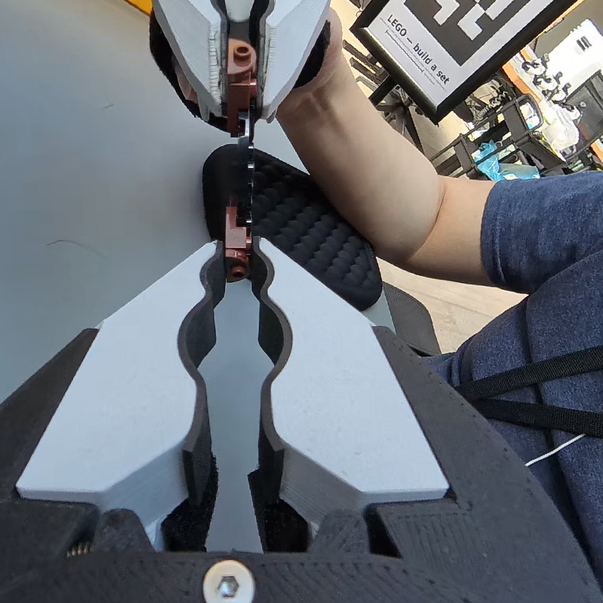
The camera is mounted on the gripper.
**Which one is farther, camera-wise: the small lego assembly @ column 242, row 180 or point column 462, row 501?**
The small lego assembly @ column 242, row 180

**How far into the scene is point column 76, row 386, counting from the camera? A rough figure will do.**
8 centimetres

**Judging by depth only, is point column 552, row 341 nearer to the viewer than point column 51, row 497? (Y/N)**
N

**Find the depth of point column 228, row 193. A rough figure will do.**
30 centimetres

**Would point column 533, row 287 be more than 20 centimetres from the camera in this shot? (Y/N)**
Y

